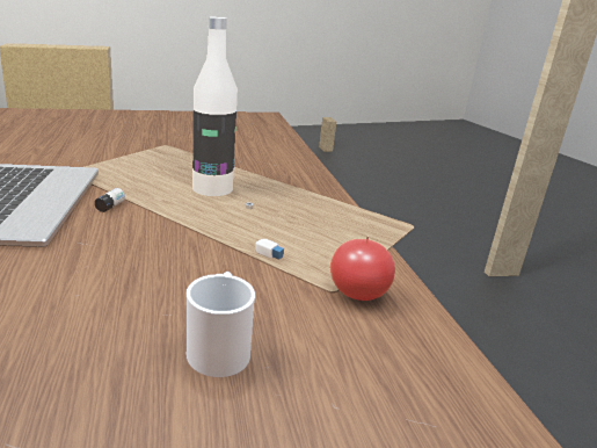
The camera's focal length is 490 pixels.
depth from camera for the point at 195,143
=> 84.9 cm
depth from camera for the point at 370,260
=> 59.5 cm
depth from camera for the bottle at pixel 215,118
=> 81.6 cm
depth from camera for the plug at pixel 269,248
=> 69.1 cm
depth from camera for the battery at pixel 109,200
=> 77.6 cm
